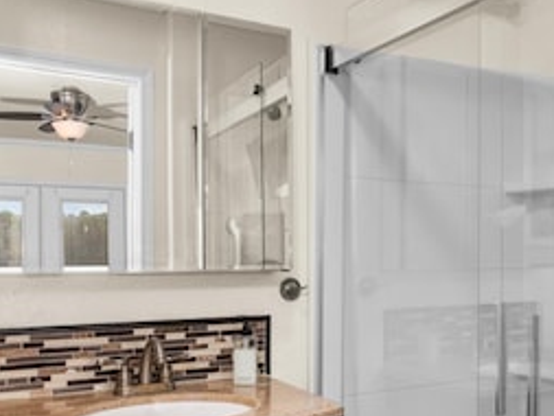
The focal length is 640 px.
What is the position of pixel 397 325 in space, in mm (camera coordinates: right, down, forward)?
(336, 328, 1734)

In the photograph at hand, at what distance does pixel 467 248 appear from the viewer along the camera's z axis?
156cm

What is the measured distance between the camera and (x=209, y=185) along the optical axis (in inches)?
67.7

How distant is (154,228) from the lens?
5.37 feet

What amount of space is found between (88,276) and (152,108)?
451 millimetres

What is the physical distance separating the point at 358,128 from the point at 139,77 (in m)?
0.63

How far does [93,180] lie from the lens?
159 centimetres

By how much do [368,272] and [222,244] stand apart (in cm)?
43

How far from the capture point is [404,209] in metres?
1.76

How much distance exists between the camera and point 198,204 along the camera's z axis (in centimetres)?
170

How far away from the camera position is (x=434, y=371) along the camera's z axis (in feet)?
5.40

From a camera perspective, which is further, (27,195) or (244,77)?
(244,77)

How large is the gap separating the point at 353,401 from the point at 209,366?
1.51 feet

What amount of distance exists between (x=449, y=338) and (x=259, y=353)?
526 mm

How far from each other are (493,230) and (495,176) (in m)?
0.13

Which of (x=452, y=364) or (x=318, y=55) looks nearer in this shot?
(x=452, y=364)

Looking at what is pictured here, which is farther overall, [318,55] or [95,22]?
[318,55]

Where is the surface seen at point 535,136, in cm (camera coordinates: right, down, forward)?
(58, -16, 143)

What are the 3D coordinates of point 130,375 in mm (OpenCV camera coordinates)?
(-361, 418, 1569)

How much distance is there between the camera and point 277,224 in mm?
1815

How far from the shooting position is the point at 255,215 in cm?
178
